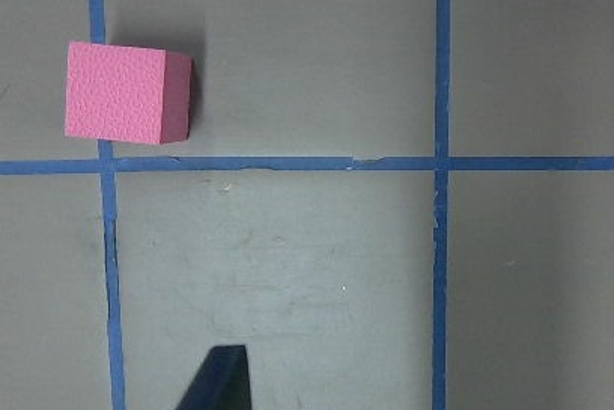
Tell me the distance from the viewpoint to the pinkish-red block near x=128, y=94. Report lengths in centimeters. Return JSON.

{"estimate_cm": 44.0}

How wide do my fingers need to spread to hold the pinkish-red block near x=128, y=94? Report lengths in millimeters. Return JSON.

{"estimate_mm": 78}

